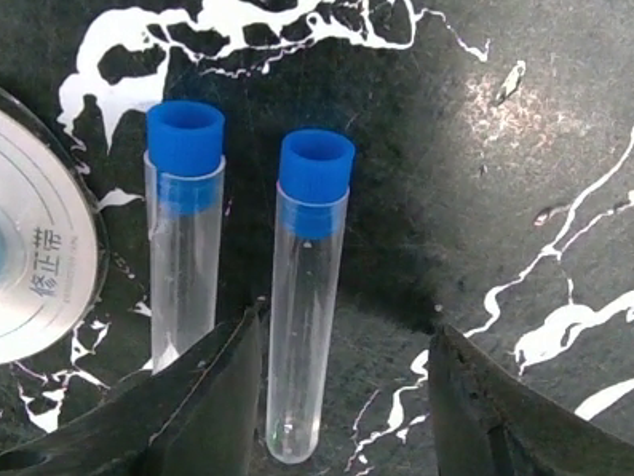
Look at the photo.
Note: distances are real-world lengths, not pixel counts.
<question>What distance is there between pixel (x=473, y=203) and pixel (x=363, y=75)?</question>
<answer>3.4 cm</answer>
<question>Now determine: pixel (x=133, y=353) or pixel (x=473, y=203), which is farther from the camera?</question>
<answer>pixel (x=133, y=353)</answer>
<question>please estimate depth for pixel (x=261, y=96)</question>
<answer>12.1 cm</answer>
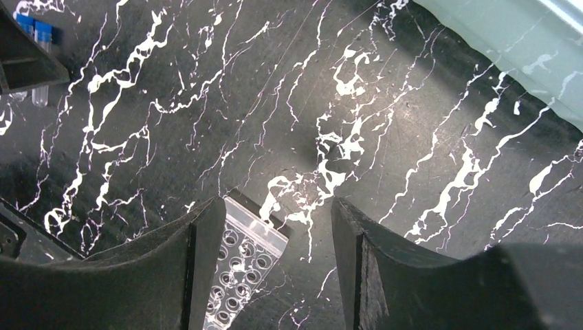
<question>What distance is there between pixel (x=40, y=49) and pixel (x=476, y=35)?</question>
<answer>37.3 cm</answer>
<question>Now determine: pixel (x=243, y=202) or pixel (x=476, y=35), which is farther from the camera?</question>
<answer>pixel (x=243, y=202)</answer>
<question>please estimate depth for pixel (x=542, y=77)</question>
<answer>23.1 cm</answer>
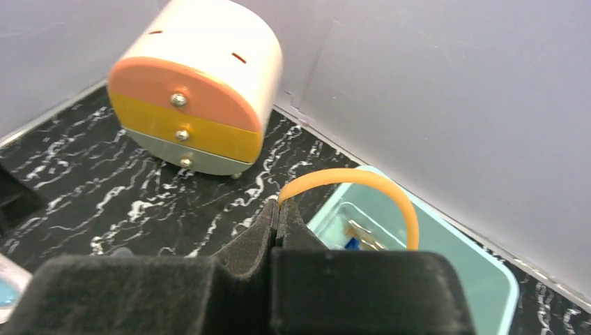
<question>What distance is there between pixel (x=92, y=47) and pixel (x=279, y=142)?</question>
<answer>42.4 cm</answer>
<question>Now determine: pixel (x=244, y=199) or pixel (x=302, y=105), which is farther from the camera?</question>
<answer>pixel (x=302, y=105)</answer>
<question>please estimate depth for pixel (x=145, y=146)</question>
<answer>51.4 cm</answer>
